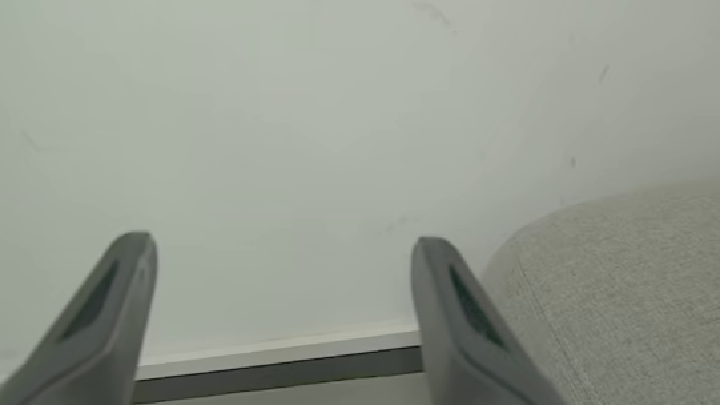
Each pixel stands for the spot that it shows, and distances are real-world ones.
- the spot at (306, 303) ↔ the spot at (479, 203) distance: 234 mm
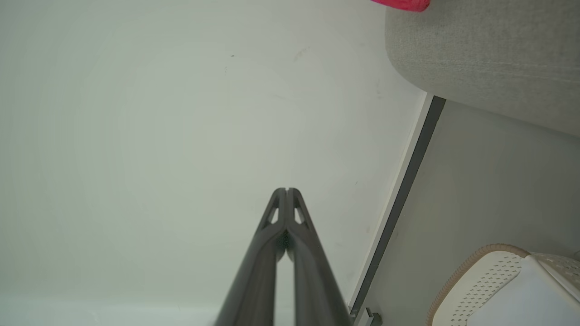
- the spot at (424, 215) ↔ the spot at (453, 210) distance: 113 mm
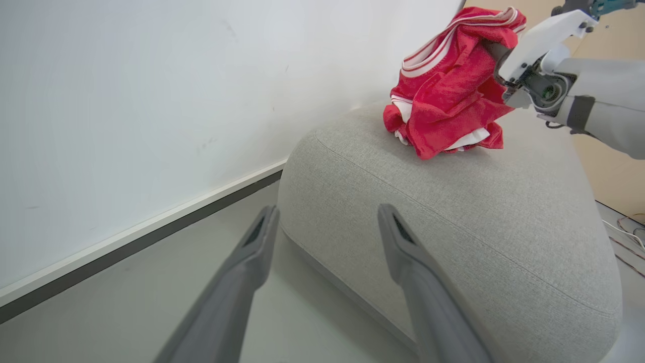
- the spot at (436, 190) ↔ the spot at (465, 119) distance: 122 mm
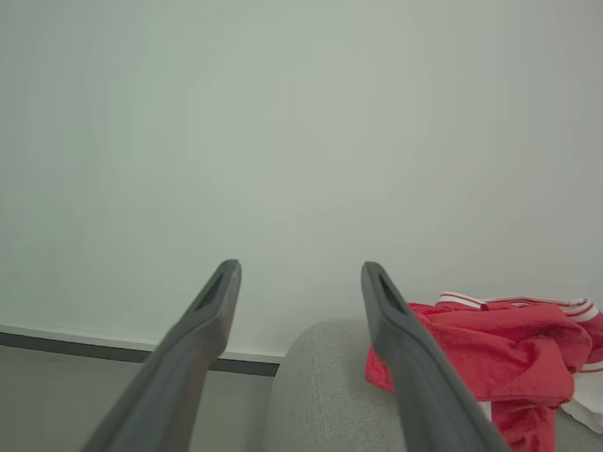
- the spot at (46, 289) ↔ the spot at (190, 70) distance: 585 mm
